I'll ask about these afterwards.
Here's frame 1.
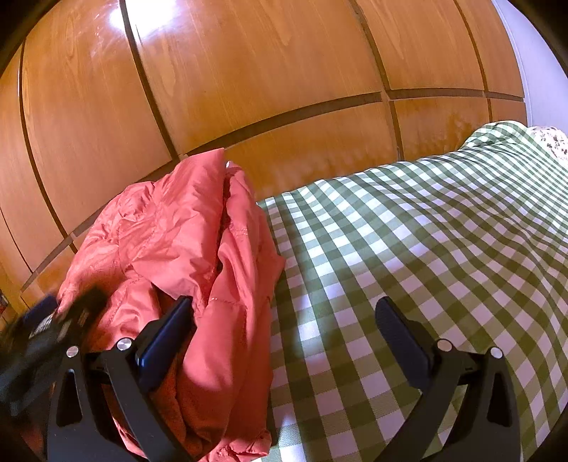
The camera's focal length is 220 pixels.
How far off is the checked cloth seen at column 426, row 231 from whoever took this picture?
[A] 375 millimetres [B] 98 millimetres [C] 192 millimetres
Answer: [C]
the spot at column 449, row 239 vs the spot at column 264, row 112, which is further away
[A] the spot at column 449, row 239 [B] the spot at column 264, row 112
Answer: [B]
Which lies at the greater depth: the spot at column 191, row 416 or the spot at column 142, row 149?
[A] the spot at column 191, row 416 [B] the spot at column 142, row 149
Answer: [B]
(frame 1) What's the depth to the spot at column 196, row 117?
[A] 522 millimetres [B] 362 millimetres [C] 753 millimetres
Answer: [B]
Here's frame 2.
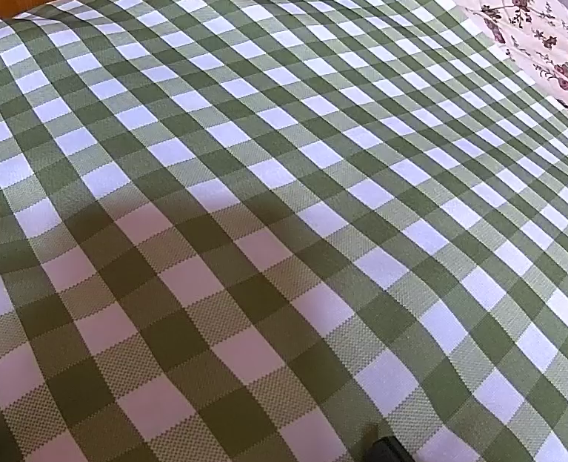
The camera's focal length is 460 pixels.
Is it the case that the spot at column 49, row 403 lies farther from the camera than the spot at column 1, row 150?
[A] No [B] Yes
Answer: [A]
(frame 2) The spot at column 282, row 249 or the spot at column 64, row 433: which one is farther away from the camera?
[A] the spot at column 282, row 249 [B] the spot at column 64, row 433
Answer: [A]
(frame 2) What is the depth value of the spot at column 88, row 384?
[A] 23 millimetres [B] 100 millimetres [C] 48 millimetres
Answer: [B]
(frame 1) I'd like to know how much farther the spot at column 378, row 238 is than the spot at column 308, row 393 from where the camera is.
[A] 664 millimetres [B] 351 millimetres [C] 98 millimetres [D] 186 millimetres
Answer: [C]
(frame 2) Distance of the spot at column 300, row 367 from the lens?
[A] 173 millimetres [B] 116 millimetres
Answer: [B]
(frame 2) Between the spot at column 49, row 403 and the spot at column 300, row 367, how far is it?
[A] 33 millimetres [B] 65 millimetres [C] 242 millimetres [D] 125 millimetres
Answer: [B]
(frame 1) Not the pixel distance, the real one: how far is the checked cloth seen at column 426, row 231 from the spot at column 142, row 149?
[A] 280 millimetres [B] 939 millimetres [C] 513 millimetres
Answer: [C]
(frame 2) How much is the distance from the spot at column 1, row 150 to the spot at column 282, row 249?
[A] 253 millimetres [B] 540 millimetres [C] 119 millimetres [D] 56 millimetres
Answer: [C]
